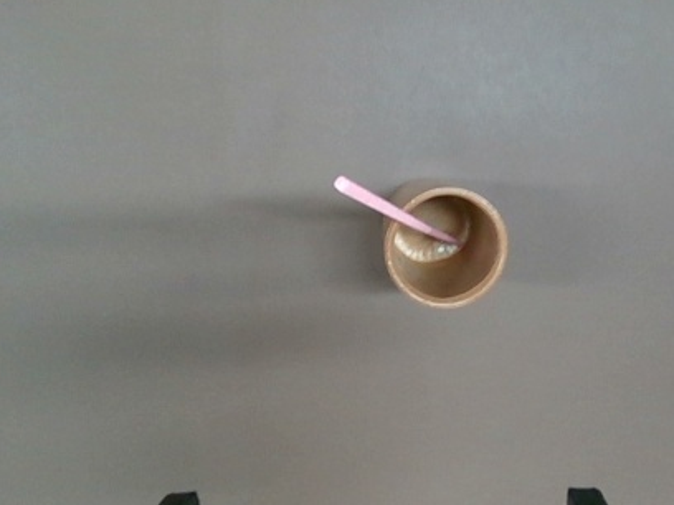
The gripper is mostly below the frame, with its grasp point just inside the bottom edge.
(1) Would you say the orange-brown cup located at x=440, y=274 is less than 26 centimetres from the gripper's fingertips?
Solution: nope
